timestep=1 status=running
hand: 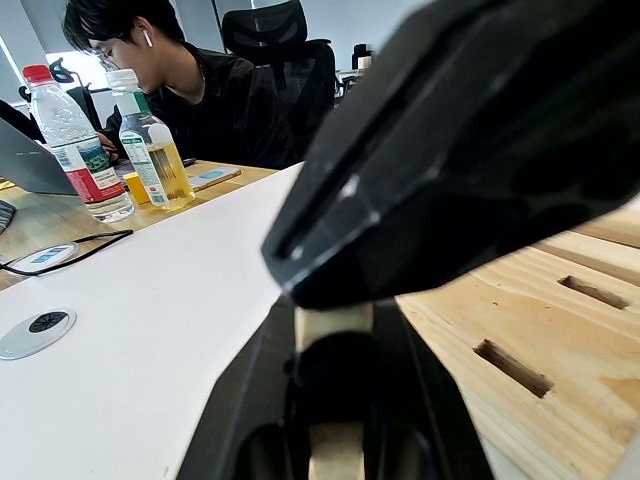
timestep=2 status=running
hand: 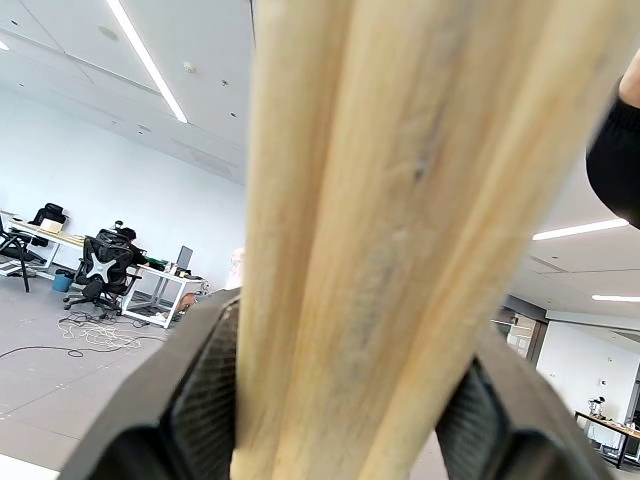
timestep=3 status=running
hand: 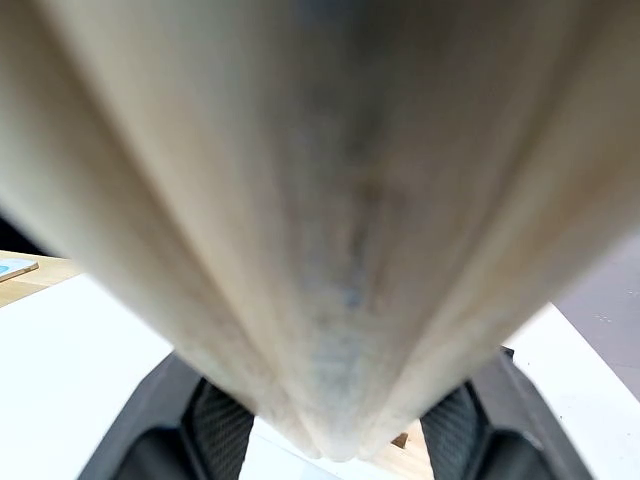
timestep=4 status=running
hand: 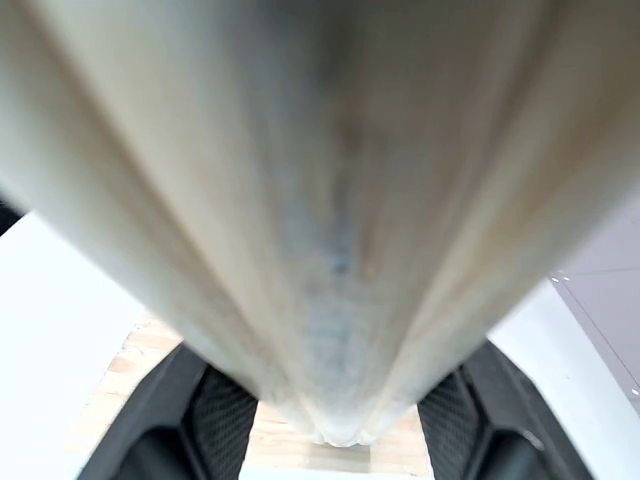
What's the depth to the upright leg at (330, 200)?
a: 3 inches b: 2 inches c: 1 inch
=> b
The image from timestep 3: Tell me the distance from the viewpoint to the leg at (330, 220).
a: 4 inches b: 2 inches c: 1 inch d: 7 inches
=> b
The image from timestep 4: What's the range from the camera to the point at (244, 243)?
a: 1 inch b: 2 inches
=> b
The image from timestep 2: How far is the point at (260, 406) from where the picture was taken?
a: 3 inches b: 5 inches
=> a
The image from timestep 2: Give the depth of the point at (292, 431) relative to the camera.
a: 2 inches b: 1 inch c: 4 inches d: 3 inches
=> d
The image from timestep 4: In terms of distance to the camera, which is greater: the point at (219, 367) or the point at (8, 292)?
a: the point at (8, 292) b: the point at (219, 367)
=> a
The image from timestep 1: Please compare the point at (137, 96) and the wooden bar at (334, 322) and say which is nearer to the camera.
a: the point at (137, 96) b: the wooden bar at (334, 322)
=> b
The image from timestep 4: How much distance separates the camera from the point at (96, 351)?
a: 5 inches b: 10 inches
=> b
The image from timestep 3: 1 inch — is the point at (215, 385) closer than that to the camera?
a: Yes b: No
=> b
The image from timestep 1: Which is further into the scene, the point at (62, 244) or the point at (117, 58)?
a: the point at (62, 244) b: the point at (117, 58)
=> b
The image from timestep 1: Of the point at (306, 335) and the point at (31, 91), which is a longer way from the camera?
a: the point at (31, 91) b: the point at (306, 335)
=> a
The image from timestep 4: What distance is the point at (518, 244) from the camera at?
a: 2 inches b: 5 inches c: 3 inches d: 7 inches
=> a
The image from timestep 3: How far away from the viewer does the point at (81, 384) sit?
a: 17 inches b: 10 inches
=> b
